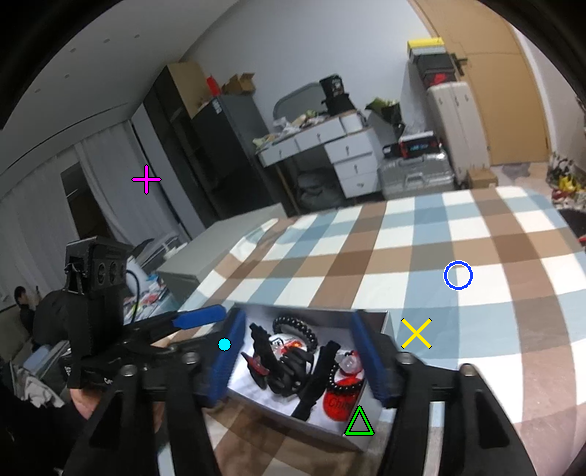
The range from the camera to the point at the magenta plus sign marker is 2704 millimeters.
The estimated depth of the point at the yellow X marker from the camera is 189 millimeters.
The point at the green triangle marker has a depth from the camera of 103 millimeters.
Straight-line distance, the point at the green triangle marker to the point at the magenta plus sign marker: 3703 millimeters.
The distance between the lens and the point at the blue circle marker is 218 millimeters.
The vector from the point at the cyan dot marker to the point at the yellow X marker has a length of 182 millimeters.
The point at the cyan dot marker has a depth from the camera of 84 millimeters.
